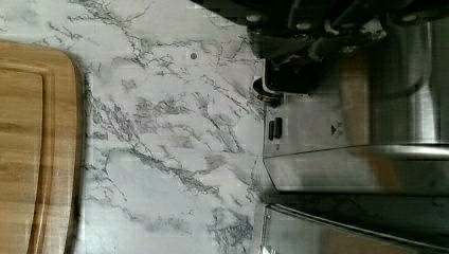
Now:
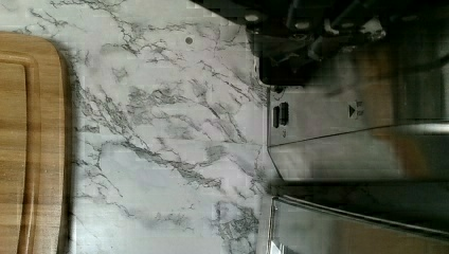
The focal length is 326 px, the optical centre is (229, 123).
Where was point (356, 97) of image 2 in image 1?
[337, 119]
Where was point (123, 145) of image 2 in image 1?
[129, 152]
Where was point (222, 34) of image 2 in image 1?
[225, 51]
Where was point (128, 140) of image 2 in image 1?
[134, 147]
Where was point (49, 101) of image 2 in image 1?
[63, 109]
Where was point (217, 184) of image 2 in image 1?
[215, 191]
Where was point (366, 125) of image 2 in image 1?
[345, 143]
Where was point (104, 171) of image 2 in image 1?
[110, 176]
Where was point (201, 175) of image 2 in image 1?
[201, 182]
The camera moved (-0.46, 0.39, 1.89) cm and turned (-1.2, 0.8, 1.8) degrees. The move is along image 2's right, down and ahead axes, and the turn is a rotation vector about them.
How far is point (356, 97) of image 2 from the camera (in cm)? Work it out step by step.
Same point in image 1: (337, 119)
Lens distortion: small
Without the rotation = (337, 119) rotated by (1.2, -0.8, -1.8) degrees = (332, 109)
Parallax in x = 332 - 356 = -24 px
Pixels from centre = 332 - 229 = 103 px
Depth = (focal length * move right - pixels from centre * move ahead) / parallax = (326 * (-0.46) - 103 * 1.89) / (-24) = (-149.96 - 194.67) / (-24) = -344.63 / (-24) = 14.4 cm
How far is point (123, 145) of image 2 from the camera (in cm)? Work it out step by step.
Same point in image 1: (129, 152)
Lens distortion: small
Without the rotation = (129, 152) rotated by (1.2, -0.8, -1.8) degrees = (125, 148)
Parallax in y = 148 - 145 = 3 px, too small to triangulate
Estimated depth: about 26.5 cm
